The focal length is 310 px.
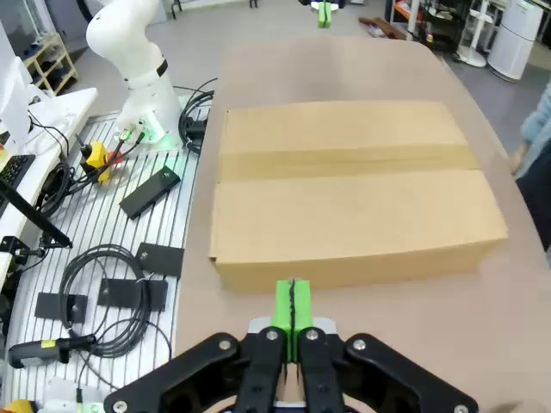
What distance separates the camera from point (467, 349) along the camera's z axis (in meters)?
0.32

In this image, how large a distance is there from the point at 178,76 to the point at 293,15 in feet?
5.31

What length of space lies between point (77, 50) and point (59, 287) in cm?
436.9

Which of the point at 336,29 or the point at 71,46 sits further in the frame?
the point at 71,46

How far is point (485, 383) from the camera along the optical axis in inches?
11.61

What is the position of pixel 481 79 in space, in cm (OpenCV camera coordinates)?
(187.2, -123.3, 215.4)

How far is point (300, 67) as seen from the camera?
67.7cm

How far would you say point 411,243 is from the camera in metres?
0.30

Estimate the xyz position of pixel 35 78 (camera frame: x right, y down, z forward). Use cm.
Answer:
(-229.7, -130.1, 206.1)

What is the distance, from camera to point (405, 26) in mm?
2627

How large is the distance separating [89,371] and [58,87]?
10.168ft

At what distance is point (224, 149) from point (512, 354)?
500 millimetres

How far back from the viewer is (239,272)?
1.071 feet

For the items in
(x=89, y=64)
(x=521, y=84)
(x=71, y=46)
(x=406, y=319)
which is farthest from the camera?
(x=71, y=46)

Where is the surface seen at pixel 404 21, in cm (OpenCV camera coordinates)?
(139.4, -211.2, 266.4)

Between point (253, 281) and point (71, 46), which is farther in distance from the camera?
point (71, 46)

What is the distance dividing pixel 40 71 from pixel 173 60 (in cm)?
136.7

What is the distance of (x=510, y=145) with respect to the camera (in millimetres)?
1699

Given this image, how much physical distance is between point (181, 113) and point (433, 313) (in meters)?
0.75

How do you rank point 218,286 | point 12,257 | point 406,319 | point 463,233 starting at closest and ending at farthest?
1. point 463,233
2. point 406,319
3. point 218,286
4. point 12,257

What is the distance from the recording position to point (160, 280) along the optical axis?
1.798 ft

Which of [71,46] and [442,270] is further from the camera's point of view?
[71,46]

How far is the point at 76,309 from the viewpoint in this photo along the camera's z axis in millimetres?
520
